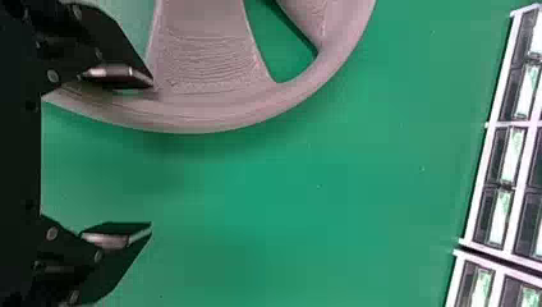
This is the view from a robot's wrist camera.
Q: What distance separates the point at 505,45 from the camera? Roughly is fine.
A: about 38 cm
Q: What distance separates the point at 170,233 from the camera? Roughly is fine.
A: about 20 cm
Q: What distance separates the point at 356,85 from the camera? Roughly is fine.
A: about 27 cm
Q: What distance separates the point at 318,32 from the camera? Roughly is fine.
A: about 22 cm
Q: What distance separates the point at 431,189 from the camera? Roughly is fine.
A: about 33 cm
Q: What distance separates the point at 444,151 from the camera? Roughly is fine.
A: about 34 cm
